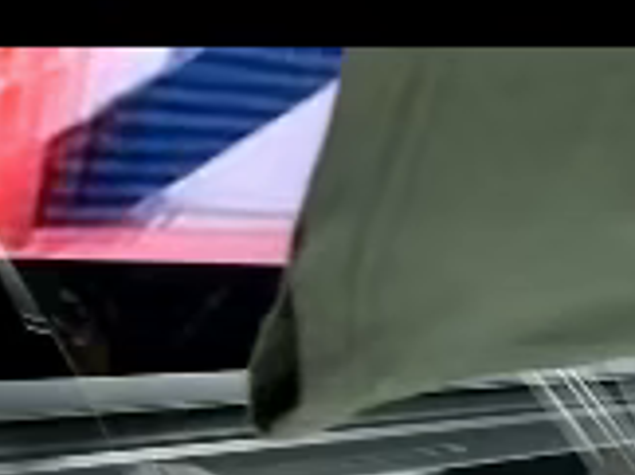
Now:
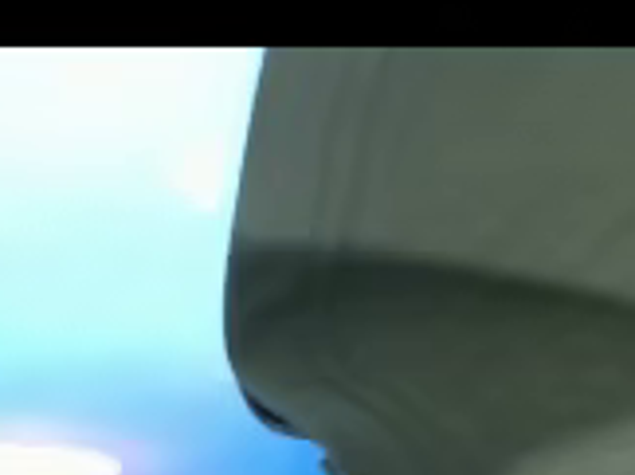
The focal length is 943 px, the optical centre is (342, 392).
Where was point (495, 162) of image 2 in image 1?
out of view
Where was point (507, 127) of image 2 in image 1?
out of view
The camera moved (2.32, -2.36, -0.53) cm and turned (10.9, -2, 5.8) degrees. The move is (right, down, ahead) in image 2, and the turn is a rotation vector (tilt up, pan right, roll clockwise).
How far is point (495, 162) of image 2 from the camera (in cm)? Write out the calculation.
Match in image 1: out of view, so can't triangulate
Estimated depth ≈ 18.7 cm
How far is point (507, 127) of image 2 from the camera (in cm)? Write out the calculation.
Match in image 1: out of view, so can't triangulate
Estimated depth ≈ 18.3 cm
